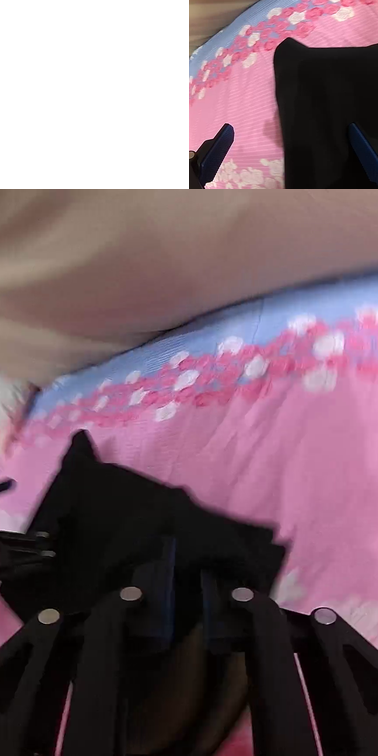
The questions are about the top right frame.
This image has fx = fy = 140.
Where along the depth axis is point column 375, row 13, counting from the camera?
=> roughly 15.7cm
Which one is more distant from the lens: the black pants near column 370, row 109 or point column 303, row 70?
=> point column 303, row 70
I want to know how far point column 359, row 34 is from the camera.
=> roughly 16.7cm
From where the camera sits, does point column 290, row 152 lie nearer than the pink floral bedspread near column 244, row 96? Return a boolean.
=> true
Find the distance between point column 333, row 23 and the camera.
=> roughly 19.5cm
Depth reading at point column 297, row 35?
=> roughly 22.9cm
